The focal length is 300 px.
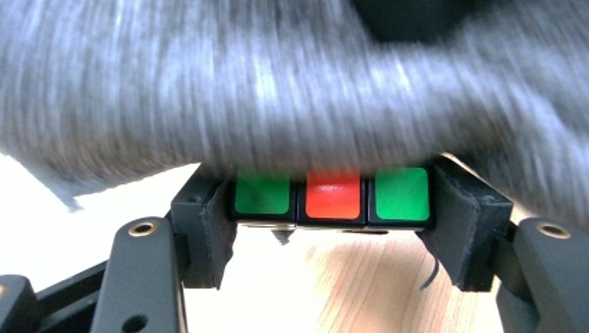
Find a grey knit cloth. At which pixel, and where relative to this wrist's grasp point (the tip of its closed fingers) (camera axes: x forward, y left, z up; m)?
(278, 83), offset (-0.038, 0.014, 0.028)

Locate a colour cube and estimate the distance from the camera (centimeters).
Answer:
(332, 194), 8.5 centimeters

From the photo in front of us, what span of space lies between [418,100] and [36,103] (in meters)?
0.099

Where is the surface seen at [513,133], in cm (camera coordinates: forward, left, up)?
(8.3, -6.1, 0.9)

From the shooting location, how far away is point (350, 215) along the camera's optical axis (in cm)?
8.4

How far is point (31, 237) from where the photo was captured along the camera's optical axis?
257 mm

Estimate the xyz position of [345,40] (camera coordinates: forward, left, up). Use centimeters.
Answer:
(7.6, -1.3, 3.2)

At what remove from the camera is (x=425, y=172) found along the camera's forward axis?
0.086 meters

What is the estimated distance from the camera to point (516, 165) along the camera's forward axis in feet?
0.290

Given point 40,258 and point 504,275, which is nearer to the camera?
point 504,275

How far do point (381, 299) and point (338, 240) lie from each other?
0.040 m

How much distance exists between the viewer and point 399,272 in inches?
6.30

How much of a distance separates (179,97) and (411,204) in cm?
6.9

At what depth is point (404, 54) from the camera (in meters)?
0.075

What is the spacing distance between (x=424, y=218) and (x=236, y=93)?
2.43 inches

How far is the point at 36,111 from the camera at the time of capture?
7.9cm

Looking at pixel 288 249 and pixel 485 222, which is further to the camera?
pixel 288 249

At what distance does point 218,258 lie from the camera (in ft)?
0.261

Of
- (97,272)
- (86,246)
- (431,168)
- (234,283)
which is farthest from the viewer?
(86,246)
